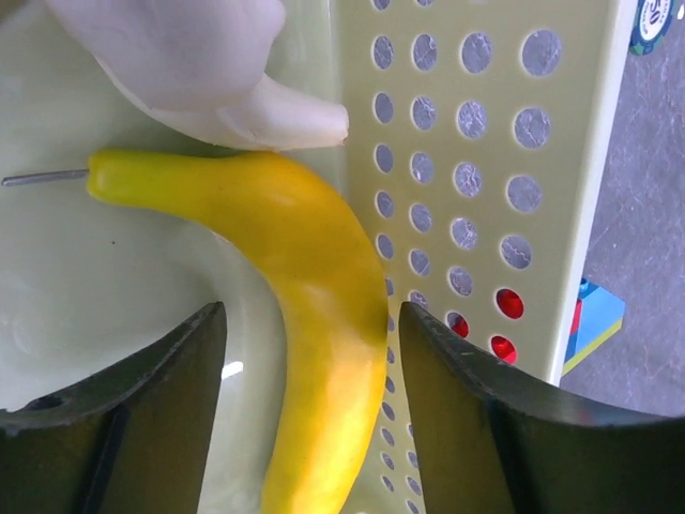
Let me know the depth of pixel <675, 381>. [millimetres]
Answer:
542 mm
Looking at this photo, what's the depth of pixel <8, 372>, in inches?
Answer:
4.6 in
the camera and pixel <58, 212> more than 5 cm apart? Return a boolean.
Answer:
True
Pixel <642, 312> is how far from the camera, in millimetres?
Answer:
392 mm
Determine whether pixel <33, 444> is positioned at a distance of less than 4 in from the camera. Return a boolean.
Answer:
True
